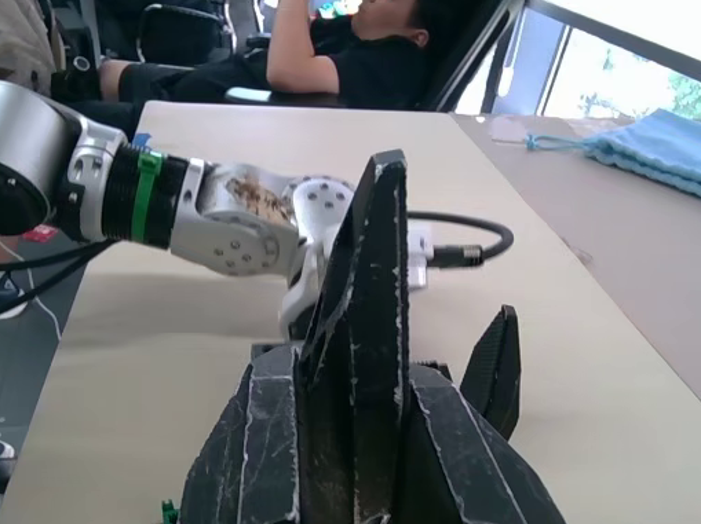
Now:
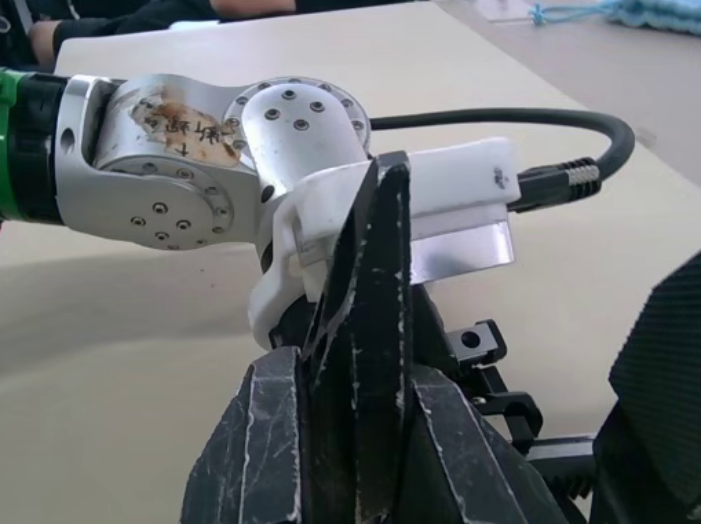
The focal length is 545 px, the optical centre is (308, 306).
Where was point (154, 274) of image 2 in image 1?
[207, 298]
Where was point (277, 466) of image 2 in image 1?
on the gripper
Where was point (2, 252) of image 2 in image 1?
[100, 263]
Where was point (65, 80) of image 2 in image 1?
[187, 162]
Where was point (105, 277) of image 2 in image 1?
[171, 294]
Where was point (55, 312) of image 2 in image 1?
[134, 313]
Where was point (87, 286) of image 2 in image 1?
[157, 298]
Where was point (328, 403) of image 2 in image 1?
on the gripper
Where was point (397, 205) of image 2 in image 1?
on the gripper
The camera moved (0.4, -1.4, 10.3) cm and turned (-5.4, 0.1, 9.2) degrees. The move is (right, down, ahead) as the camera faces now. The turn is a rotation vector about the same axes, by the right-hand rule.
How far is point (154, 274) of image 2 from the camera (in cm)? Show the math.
Same point in image 1: (207, 298)
Lens distortion: small
With the camera's turn undone = (207, 298) rotated by (5.4, -0.1, -9.2) degrees = (201, 263)
Shift in x = 201 - 154 = 47 px
Pixels from centre = 201 - 308 = -107 px
Depth = (focal length × move right - pixels from centre × move ahead) / shift = (545 × 0.4 - (-107) × 10.3) / 47 = (218 - (-1102.1)) / 47 = 1320.1 / 47 = 28.1 cm
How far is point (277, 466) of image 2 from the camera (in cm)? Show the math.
Same point in image 1: it moves with the camera, so can't triangulate
Depth by eye ≈ 6.2 cm
